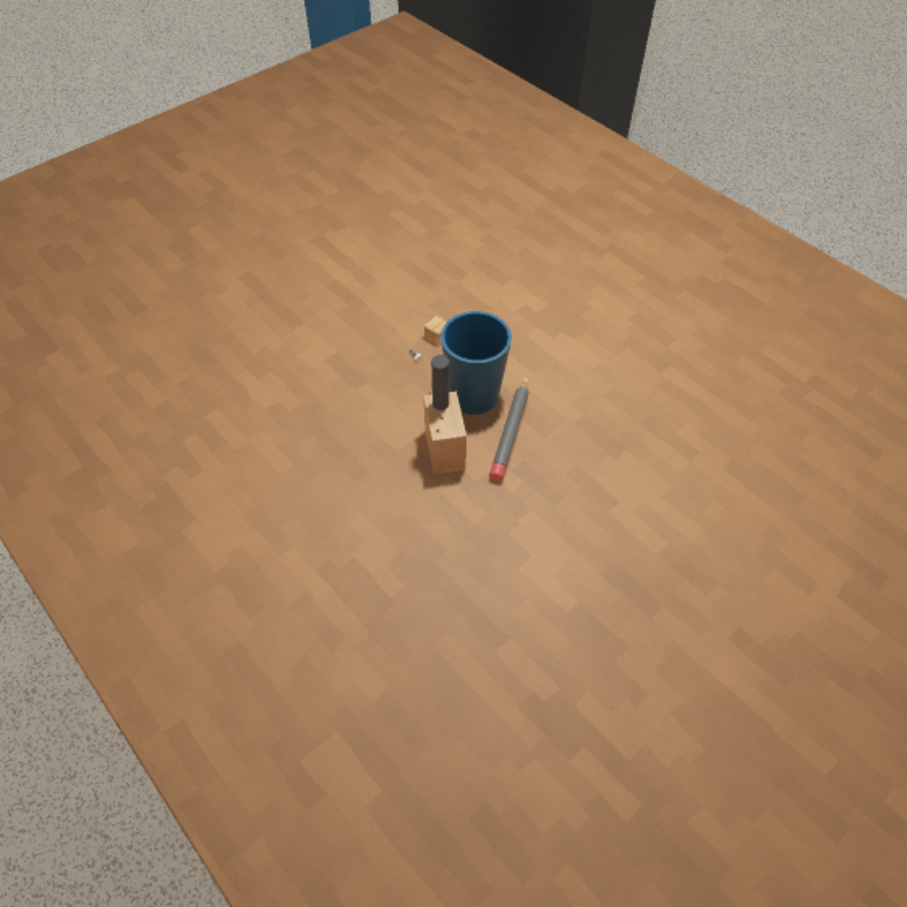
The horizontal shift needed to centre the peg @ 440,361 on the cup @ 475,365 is 3 inches.
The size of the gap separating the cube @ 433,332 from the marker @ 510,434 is 5 inches.
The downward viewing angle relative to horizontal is 55 degrees.
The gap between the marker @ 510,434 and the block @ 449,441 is 1 inch.
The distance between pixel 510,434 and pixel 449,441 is 4 inches.
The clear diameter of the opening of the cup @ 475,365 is 3 inches.
